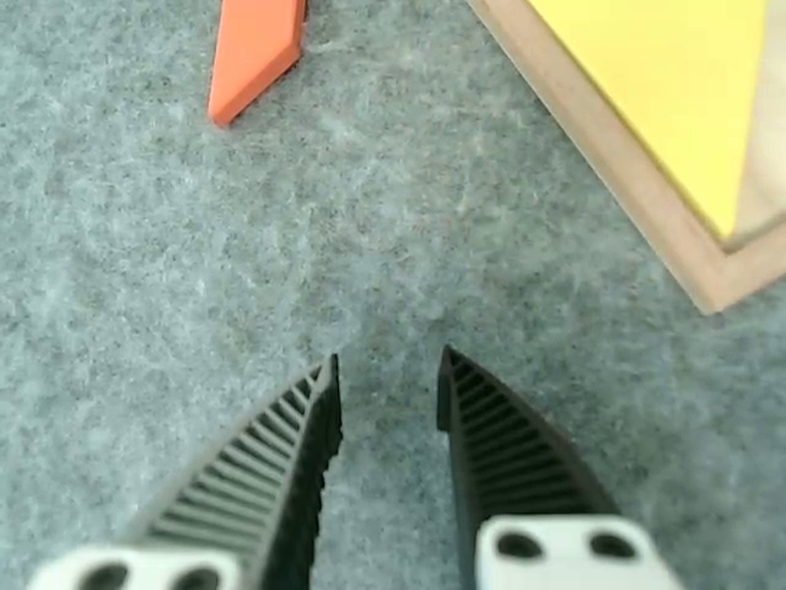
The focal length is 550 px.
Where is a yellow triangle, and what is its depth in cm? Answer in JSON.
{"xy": [669, 86], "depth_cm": 14.5}
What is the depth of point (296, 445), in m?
0.098
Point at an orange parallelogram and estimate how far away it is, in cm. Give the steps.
Pixel: (256, 49)
Edge pixels: (215, 57), (292, 67)
Size in pixels = √((292 − 215)² + (67 − 57)²) = 78 px
True size ≈ 2.4 cm
Distance = focal length × true size / size in pixels = 550 × 2.4 / 78 = 16.9 cm
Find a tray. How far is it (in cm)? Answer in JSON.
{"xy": [615, 172], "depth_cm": 14.3}
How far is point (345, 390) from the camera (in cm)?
15.0
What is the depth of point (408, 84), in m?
0.165
